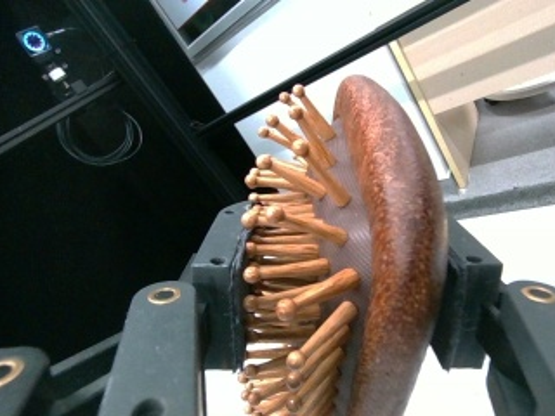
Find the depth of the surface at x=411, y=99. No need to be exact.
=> around 1.25 m
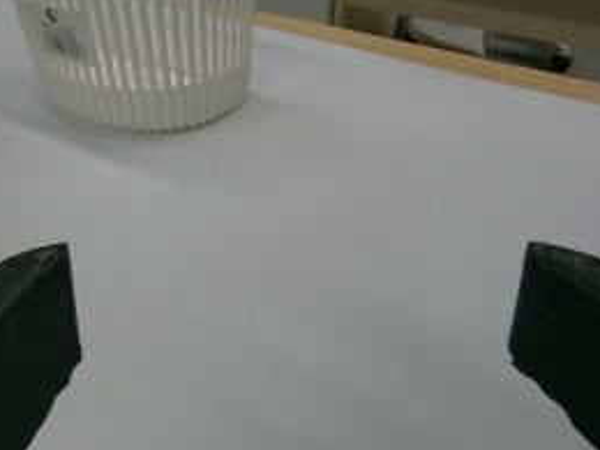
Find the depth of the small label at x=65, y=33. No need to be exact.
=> around 0.26 m
